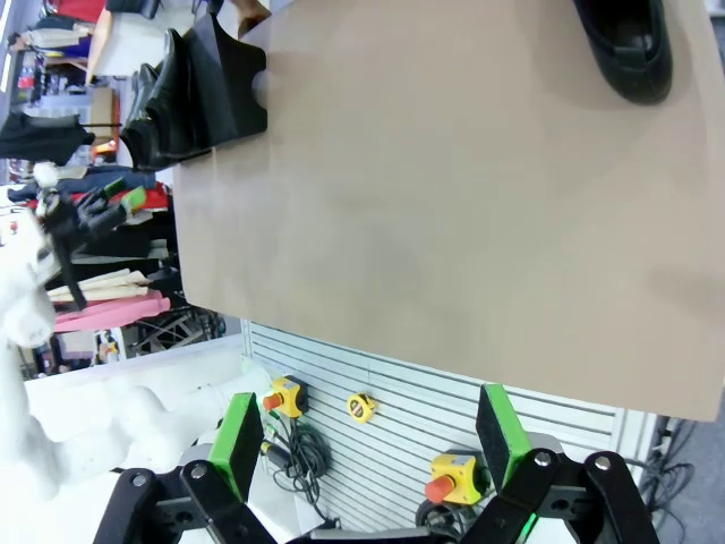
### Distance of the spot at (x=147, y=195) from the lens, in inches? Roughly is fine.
70 in

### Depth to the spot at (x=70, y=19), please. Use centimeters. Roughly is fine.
274 cm

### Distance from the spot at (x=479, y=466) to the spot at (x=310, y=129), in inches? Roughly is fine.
24 in

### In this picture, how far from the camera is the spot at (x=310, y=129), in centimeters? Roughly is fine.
61 cm

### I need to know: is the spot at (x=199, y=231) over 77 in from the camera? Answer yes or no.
no

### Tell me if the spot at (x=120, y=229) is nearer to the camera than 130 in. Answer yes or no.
yes

